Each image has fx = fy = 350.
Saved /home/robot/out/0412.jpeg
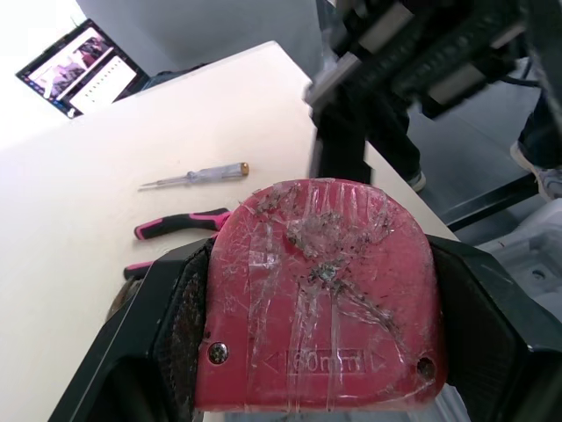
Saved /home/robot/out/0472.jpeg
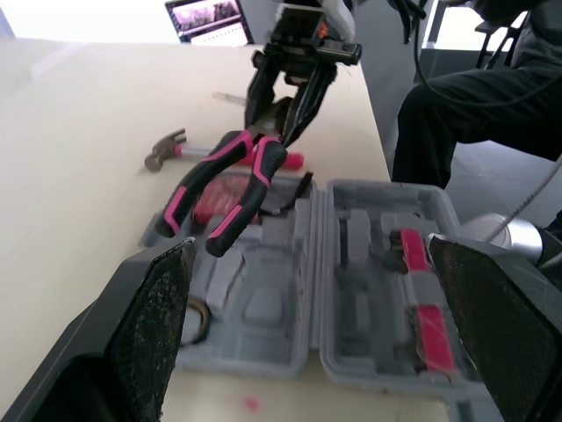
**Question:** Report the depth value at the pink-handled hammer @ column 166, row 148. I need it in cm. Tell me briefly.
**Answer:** Maybe 40.6 cm.

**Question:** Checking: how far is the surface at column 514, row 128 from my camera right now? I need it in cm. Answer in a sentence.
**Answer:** It's roughly 97.6 cm from the lens.

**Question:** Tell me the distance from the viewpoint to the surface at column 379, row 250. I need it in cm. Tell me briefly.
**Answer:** 28.8 cm.

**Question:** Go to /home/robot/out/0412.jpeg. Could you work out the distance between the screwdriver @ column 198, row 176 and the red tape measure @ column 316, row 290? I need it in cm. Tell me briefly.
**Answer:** roughly 29.9 cm

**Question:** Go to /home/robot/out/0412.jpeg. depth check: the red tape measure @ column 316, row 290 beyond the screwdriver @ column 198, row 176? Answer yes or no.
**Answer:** no

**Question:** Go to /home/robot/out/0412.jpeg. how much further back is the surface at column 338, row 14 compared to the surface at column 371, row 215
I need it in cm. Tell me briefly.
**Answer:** 2.0 cm.

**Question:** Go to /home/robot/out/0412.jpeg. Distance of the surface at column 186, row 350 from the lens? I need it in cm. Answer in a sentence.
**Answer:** The camera is 7.1 cm from the surface at column 186, row 350.

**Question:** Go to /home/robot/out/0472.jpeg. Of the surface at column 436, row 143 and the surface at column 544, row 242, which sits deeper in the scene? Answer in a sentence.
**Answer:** The surface at column 436, row 143 lies farther out.

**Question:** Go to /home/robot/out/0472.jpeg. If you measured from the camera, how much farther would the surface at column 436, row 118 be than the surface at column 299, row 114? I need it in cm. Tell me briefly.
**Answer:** Just about 72.1 cm.

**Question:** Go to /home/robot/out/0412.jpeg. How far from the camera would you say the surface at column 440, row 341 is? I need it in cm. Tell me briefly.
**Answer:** 7.6 cm, roughly.

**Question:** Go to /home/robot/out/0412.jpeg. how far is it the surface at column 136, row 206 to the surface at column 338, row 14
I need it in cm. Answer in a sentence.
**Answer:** It's about 31.1 cm.

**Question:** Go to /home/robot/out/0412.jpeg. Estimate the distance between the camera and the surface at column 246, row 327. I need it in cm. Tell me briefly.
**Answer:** Estimated at 7.6 cm.

